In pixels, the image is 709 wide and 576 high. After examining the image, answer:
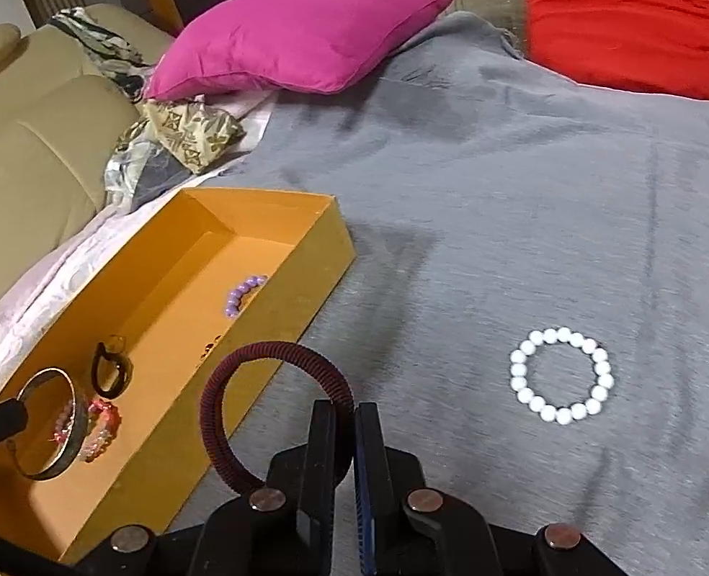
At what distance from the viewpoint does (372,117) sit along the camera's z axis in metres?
0.542

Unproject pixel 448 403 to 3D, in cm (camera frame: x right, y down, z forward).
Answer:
(5.7, 6.9, 25.7)

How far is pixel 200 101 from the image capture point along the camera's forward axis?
2.196 feet

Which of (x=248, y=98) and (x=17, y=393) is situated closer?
(x=17, y=393)

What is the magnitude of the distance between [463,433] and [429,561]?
0.188 meters

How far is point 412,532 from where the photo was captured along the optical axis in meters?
0.070

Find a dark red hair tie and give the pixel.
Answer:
(259, 366)

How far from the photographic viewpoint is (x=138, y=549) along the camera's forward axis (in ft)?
0.186

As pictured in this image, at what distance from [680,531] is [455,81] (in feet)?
1.724

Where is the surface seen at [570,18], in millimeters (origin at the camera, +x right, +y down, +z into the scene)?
(368, -455, 582)

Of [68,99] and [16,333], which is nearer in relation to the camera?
[16,333]

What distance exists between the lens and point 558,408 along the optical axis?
0.750 ft

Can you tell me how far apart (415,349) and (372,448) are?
0.201 metres

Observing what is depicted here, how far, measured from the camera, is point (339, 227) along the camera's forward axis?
13.41 inches

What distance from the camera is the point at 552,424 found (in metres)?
0.225

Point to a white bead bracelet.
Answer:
[562,377]

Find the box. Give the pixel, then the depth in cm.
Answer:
[274, 323], 29.5 cm

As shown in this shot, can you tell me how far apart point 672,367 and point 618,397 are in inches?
1.75

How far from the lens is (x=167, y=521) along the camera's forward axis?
0.237 metres

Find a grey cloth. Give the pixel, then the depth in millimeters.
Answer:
(656, 237), 297 millimeters

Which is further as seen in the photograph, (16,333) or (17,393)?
(16,333)
